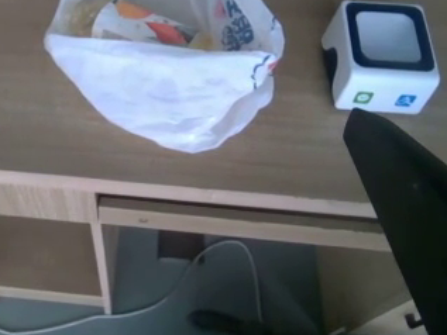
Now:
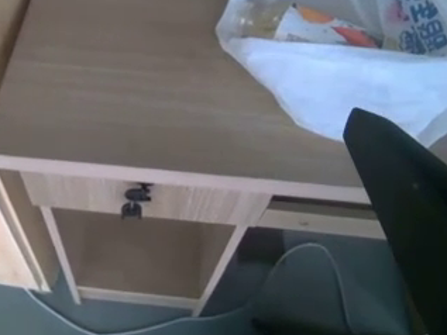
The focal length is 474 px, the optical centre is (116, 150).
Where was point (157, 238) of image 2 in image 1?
[68, 236]
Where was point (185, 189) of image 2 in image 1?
[9, 185]
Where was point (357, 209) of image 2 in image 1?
[181, 206]
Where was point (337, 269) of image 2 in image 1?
[254, 266]
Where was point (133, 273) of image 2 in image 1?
[41, 271]
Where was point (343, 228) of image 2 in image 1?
[183, 224]
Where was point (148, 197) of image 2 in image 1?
out of view
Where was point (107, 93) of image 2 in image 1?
out of view
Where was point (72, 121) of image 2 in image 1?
out of view
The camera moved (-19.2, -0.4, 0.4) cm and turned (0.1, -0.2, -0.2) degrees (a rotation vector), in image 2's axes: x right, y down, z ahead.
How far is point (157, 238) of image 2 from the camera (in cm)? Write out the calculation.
Same point in image 1: (68, 236)
Lens distortion: small
Corrected for the turn = (68, 236) rotated by (-0.1, 0.2, 0.2) degrees = (69, 237)
Shift in x = 69 − 157 = -88 px
Pixels from centre = 69 − 116 = -47 px
Depth = (focal length × move right − pixels from centre × move ahead) / shift = (474 × (-19.2) − (-47) × 0.4) / (-88) = (-9100.8 − (-18.8)) / (-88) = -9082 / (-88) = 103.2 cm
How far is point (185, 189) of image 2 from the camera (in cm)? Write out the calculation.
Same point in image 1: (9, 185)
Lens distortion: small
Corrected for the turn = (9, 185) rotated by (-0.1, 0.2, 0.2) degrees = (11, 185)
Shift in x = 11 − 185 = -174 px
Pixels from centre = 11 − 116 = -105 px
Depth = (focal length × move right − pixels from centre × move ahead) / shift = (474 × (-19.2) − (-105) × 0.4) / (-174) = (-9100.8 − (-42)) / (-174) = -9058.8 / (-174) = 52.1 cm
